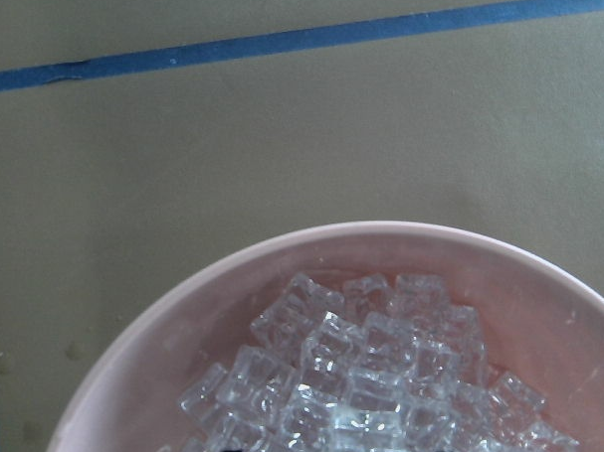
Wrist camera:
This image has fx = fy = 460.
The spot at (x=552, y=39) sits 0.234 m from the camera.
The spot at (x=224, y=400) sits 0.191 m from the camera.
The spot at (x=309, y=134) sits 0.231 m from the camera.
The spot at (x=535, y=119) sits 0.233 m from the camera.
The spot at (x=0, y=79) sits 0.227 m from the camera.
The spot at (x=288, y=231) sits 0.230 m from the camera.
